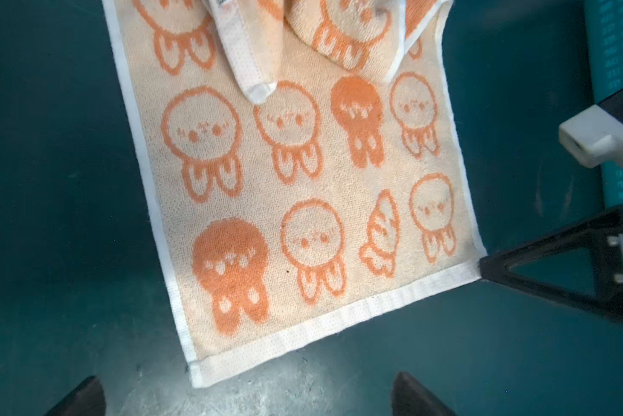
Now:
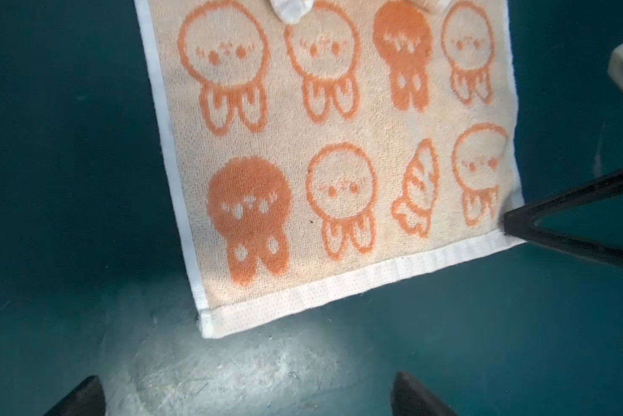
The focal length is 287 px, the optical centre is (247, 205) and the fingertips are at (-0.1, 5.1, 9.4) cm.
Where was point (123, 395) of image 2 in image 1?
out of view
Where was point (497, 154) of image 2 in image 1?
[443, 199]
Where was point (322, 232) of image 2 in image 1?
[298, 279]
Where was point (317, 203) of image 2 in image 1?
[292, 254]
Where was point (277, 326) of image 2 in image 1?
[256, 370]
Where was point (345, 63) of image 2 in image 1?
[308, 132]
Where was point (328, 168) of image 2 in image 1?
[300, 223]
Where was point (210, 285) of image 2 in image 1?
[197, 338]
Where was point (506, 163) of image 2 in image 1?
[460, 205]
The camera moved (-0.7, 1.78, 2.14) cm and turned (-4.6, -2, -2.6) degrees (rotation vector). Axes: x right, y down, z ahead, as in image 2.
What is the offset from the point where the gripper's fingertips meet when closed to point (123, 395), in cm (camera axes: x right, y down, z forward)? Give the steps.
In image 1: out of view, so can't triangulate
Depth by eye: about 14.5 cm
Right of the camera: about -6.3 cm
Down from the camera: about 8.9 cm
From the fingertips = (right, down, depth) - fingertips = (-6.3, 8.9, 14.5) - (-0.1, 5.1, 9.4) = (-6.2, 3.8, 5.1) cm
Between the fingers? no
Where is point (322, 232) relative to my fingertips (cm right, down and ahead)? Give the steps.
In image 1: (298, 279)
Lens distortion: small, but non-square pixels can throw off triangulation
Depth by eye: about 17.1 cm
Right of the camera = (x - centre x) * depth / focal length = (322 - 247) * 17.1 / 287 = 4.5 cm
Down from the camera = (y - centre y) * depth / focal length = (232 - 205) * 17.1 / 287 = 1.6 cm
From the fingertips = (right, down, depth) - fingertips = (4.5, 1.6, 17.1) - (-0.1, 5.1, 9.4) = (4.6, -3.5, 7.7) cm
Between the fingers? no
